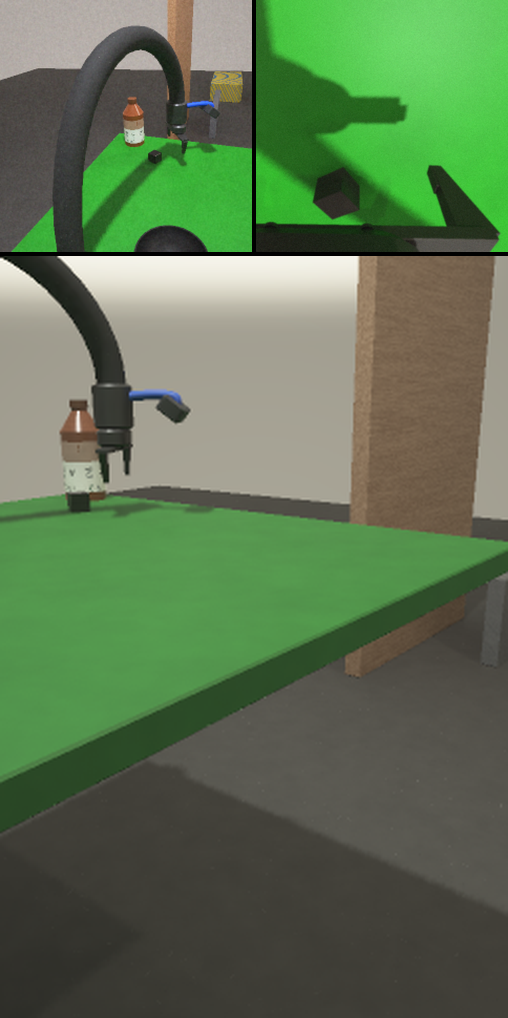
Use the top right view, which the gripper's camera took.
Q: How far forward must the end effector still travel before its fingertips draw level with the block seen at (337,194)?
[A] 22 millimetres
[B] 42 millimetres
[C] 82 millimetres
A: A
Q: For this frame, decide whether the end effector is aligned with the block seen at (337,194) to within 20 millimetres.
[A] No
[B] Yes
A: A
